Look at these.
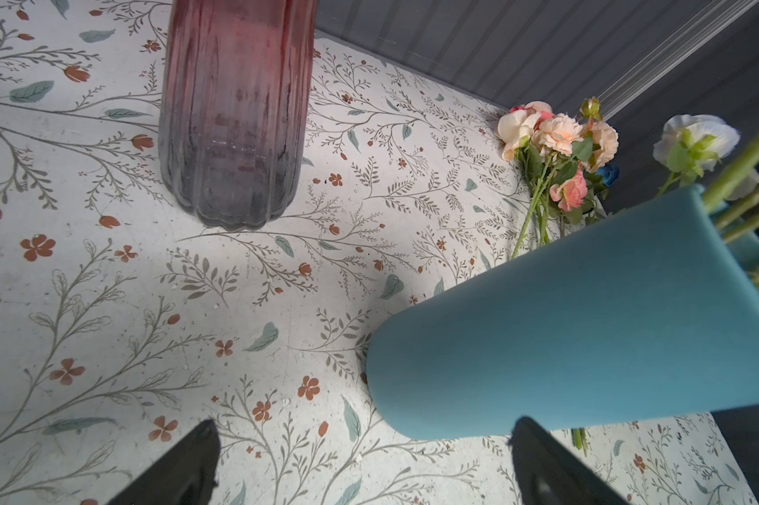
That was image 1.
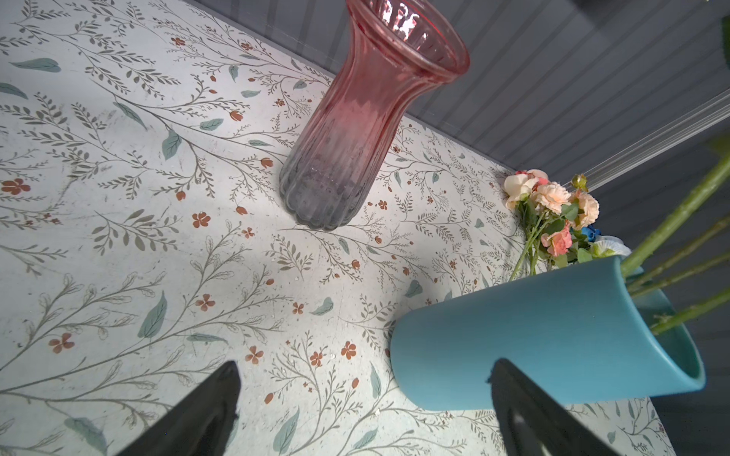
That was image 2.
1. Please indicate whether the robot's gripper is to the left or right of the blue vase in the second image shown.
Left.
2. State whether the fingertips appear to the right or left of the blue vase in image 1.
Left.
